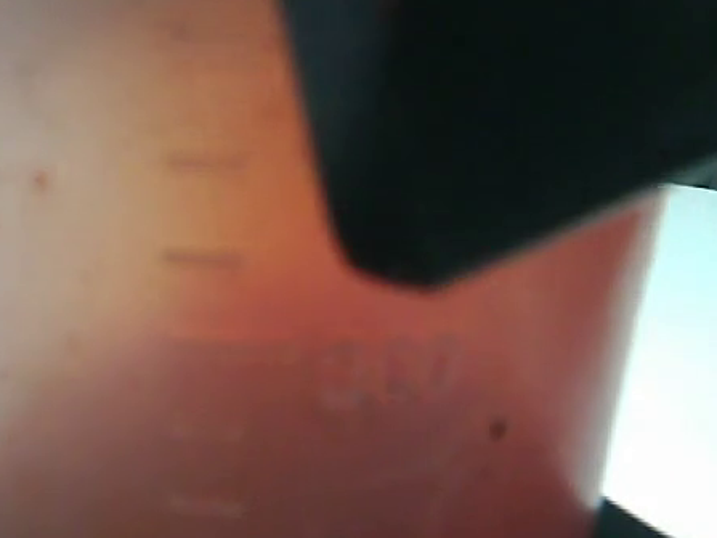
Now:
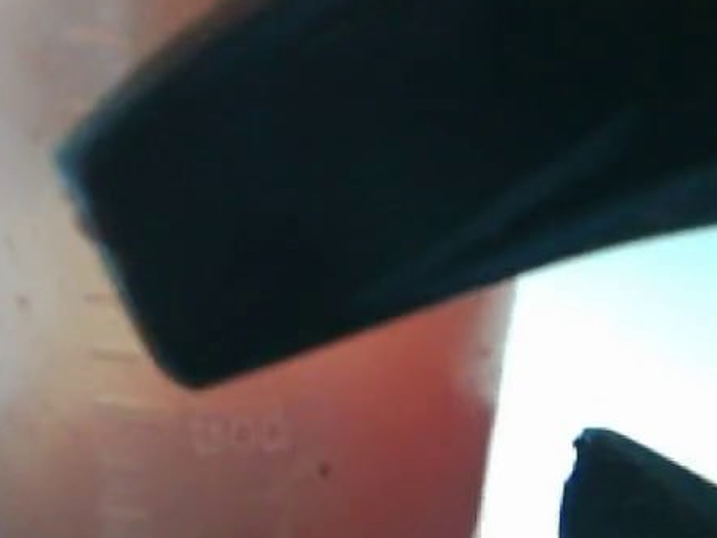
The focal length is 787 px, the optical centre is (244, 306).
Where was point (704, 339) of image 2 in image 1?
[659, 306]
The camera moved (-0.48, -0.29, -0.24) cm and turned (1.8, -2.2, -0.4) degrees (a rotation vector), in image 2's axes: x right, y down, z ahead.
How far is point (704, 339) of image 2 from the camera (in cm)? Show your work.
Same point in image 1: (659, 306)
Lens distortion: small
Without the rotation = (659, 306) rotated by (-1.8, 2.2, 0.4) degrees = (699, 334)
Disparity in x = 699 - 704 = -5 px, too small to triangulate
Depth ≈ 48.7 cm
